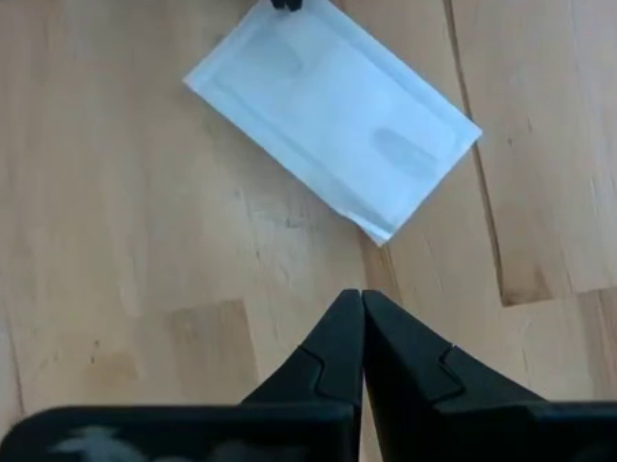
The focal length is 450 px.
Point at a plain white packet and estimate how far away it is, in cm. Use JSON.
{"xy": [300, 78], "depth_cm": 15.4}
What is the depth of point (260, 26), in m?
0.15
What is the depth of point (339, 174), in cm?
15.4
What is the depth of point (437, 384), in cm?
6.3
